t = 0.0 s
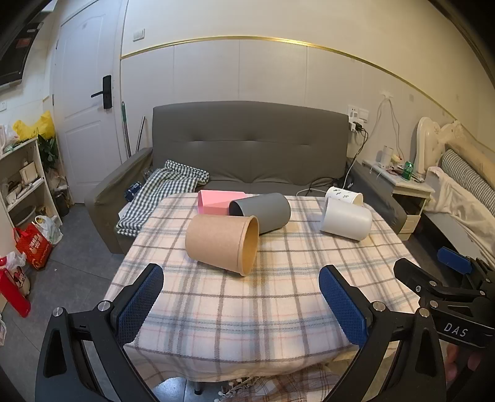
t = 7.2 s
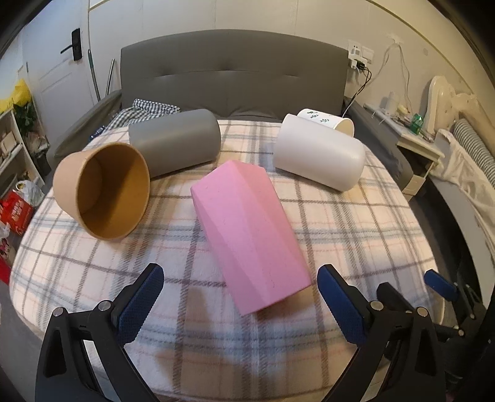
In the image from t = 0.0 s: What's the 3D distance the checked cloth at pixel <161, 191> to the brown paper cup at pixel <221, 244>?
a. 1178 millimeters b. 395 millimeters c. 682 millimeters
c
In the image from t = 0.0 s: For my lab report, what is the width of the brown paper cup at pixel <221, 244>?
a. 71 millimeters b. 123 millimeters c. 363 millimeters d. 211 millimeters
a
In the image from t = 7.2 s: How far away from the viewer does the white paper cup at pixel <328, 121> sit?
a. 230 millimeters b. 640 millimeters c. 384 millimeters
a
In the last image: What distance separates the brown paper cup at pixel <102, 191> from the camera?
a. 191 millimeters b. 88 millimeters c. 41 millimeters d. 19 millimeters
a
